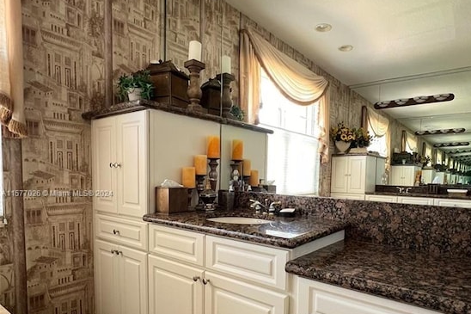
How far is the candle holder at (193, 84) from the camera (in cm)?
199.7
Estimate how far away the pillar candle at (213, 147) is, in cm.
199.4
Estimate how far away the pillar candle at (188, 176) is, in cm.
186.6
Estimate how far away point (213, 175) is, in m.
2.03
